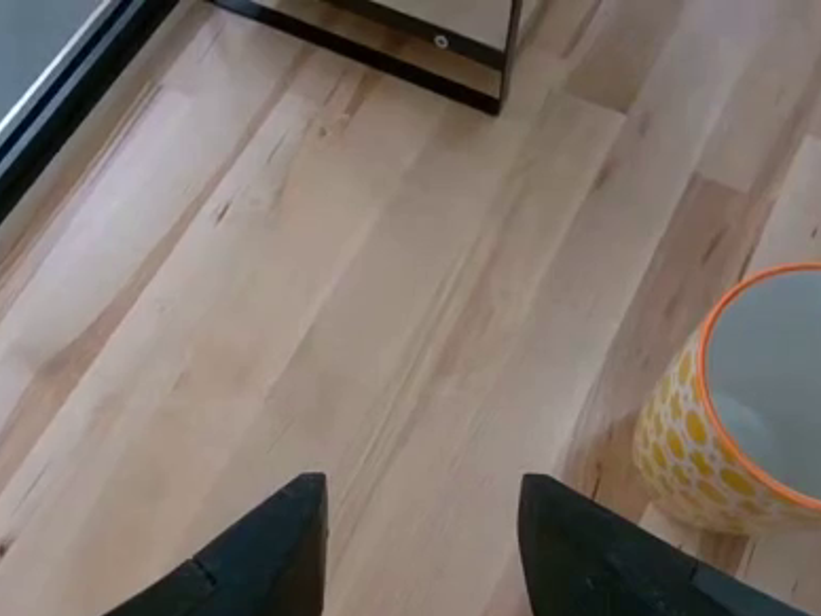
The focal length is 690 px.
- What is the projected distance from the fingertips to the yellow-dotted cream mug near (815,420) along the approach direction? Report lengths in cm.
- 15.9cm or so.
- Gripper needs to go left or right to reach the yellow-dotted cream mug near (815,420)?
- From what I can see, right.
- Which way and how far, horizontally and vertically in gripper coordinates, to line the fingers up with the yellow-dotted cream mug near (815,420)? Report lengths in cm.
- The gripper should go 17.0cm to the right and 5.1cm down.
